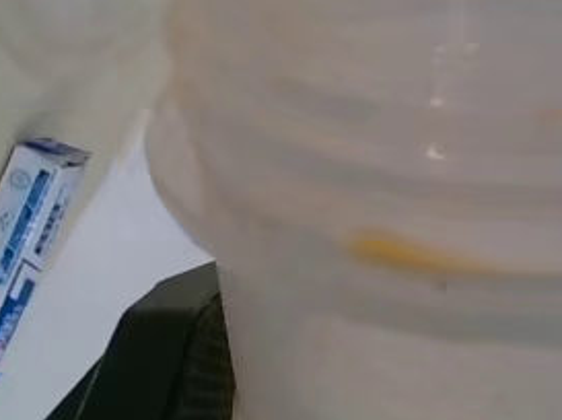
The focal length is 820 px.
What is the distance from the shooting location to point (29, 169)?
48.4 centimetres

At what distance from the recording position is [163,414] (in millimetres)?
66

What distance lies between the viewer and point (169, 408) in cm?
6.6

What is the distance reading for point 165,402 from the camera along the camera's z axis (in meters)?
0.067

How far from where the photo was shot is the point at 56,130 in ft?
1.744

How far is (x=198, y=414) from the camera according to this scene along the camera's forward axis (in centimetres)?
7.1
